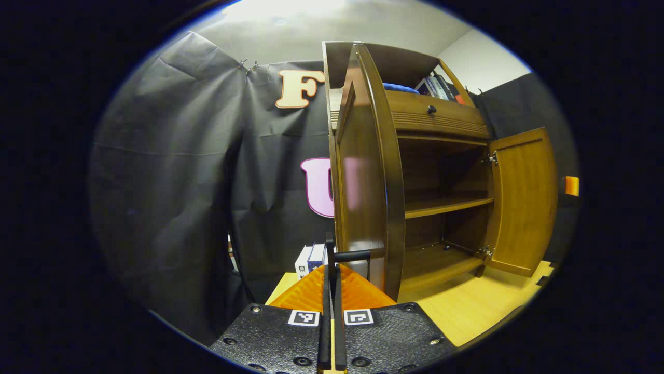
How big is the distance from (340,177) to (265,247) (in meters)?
0.514

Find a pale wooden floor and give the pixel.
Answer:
[467,307]

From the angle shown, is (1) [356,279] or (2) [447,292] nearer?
(1) [356,279]

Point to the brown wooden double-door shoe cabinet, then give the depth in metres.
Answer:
(441, 122), 0.349 metres

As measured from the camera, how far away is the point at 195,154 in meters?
0.384

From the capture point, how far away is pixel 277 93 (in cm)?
68.9

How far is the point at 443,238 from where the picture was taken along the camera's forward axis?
699 millimetres

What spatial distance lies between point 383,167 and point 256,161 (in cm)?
64.1

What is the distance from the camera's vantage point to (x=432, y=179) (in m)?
0.682

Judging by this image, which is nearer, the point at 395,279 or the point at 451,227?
the point at 395,279

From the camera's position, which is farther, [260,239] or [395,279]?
[260,239]

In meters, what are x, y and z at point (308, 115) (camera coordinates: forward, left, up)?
(0.726, 0.112, 0.411)

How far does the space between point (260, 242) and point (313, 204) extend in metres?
0.296

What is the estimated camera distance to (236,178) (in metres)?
0.558

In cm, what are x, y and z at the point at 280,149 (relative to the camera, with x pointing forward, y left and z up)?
(69.0, 22.3, 20.3)

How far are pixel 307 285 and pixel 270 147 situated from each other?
2.277 feet

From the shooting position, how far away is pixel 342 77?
65.2cm

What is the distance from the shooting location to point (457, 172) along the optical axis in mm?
569

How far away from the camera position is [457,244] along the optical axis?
0.578 m
